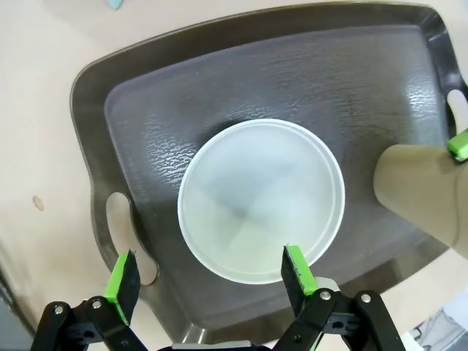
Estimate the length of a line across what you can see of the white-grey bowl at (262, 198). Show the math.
Real size ~ 11.3 cm
Edge pixels: (183, 238), (337, 163)
Size in pixels = sqrt((337 - 183)**2 + (238 - 163)**2) = 171 px
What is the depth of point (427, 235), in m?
0.257
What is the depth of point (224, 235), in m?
0.207
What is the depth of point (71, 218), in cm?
21.4
